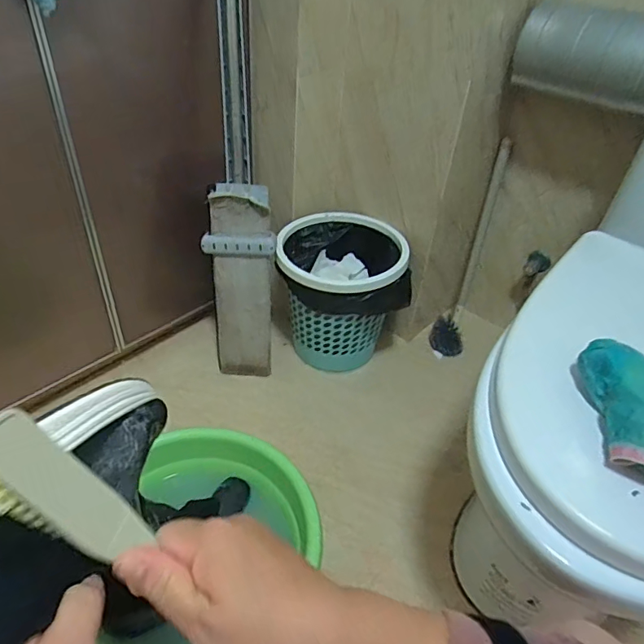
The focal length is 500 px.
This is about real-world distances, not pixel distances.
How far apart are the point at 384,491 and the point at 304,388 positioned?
0.866 ft

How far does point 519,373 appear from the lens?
1016mm

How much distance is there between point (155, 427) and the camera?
0.400 m

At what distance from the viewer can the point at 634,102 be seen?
0.765 metres

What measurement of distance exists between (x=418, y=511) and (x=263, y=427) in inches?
12.31

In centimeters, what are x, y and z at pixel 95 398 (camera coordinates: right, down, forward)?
(-15.6, 5.3, 34.1)

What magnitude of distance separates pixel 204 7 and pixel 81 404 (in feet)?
2.599

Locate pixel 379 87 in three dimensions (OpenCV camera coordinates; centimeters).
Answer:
(10.8, -43.9, 93.2)

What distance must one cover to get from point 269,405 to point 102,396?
2.122 ft

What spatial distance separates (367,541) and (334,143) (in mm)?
767

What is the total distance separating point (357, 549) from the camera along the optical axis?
78.5cm

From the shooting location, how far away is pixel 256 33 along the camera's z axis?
0.912 metres

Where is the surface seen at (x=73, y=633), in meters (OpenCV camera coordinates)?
(-0.120, 0.150, 0.239)

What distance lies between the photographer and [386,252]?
1.106 meters

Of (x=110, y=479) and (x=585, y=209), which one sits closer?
(x=110, y=479)

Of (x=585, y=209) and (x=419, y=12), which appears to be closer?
(x=419, y=12)

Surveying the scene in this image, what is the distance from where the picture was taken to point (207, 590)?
0.845 ft

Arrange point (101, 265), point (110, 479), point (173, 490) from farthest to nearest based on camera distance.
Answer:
point (101, 265), point (173, 490), point (110, 479)

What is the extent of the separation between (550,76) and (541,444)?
2.392ft

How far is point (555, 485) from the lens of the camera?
3.911 feet

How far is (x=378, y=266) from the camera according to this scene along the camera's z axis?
111.5cm

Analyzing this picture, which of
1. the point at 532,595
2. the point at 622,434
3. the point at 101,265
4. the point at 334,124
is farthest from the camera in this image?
the point at 334,124

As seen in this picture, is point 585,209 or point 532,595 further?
point 585,209
